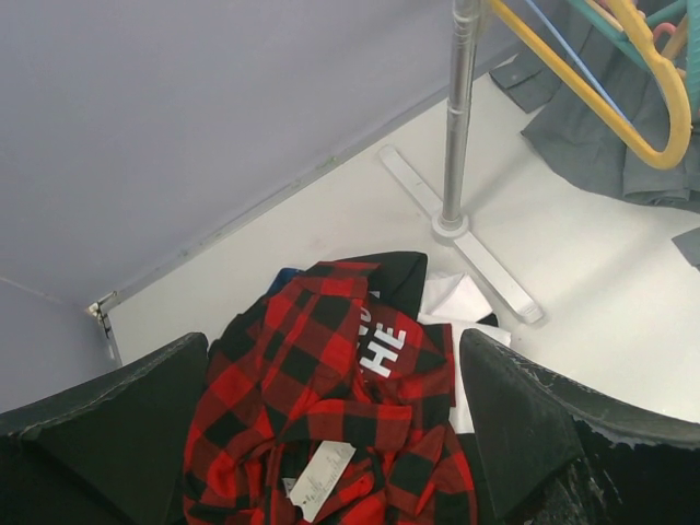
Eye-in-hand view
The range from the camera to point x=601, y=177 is 64.2 centimeters.
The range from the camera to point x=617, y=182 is 63.3 centimeters.
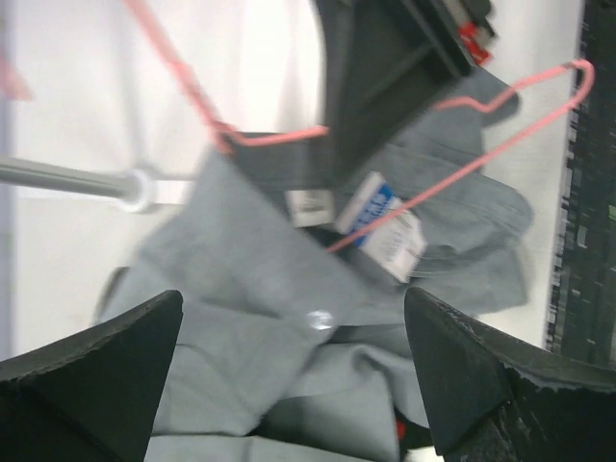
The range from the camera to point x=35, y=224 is 53.6 centimeters.
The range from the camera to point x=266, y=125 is 44.0 centimeters.
